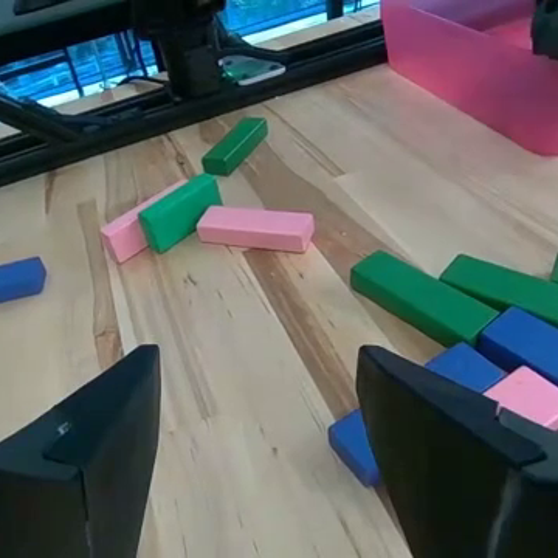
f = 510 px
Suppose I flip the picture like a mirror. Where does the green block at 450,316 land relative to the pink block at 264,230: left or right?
left
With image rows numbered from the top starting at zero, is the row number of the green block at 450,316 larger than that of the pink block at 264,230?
yes
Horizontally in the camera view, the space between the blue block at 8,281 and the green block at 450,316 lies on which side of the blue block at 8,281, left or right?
right
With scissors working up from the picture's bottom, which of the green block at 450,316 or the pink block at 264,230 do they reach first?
the green block
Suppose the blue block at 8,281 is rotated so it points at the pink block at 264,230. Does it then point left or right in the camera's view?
right
